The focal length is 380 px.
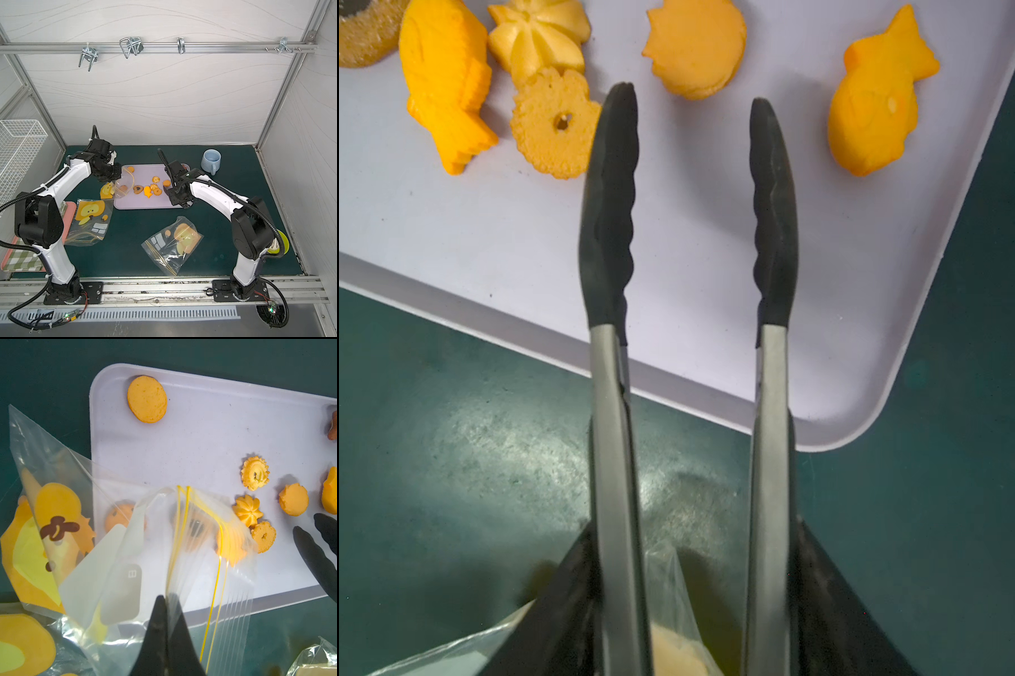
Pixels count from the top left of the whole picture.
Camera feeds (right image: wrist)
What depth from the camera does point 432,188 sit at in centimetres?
18.2

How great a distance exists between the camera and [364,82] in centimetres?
17.8

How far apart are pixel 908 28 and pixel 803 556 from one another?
0.19m

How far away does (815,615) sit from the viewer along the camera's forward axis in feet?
0.23

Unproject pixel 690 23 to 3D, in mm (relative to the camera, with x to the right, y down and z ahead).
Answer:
(6, -123, 156)

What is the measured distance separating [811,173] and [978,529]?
0.607 feet

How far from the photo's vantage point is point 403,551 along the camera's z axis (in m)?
0.21

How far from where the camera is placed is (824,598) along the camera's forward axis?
0.231 feet

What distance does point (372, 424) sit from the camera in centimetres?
19.9

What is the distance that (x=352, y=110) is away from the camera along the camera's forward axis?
18.0 cm

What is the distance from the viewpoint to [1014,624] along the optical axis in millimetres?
192

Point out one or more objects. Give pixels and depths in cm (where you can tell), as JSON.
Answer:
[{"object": "ring cookie", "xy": [555, 126]}, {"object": "round cookie", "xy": [695, 46], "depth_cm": 15.7}]

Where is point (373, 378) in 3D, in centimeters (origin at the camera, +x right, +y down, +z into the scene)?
(-15.1, 1.8, 19.6)

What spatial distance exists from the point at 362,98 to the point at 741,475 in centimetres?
24.5

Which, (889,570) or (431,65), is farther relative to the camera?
(889,570)

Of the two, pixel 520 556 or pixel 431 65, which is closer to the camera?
pixel 431 65

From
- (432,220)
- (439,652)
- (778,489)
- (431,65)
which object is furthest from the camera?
(439,652)

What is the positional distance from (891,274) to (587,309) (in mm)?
150
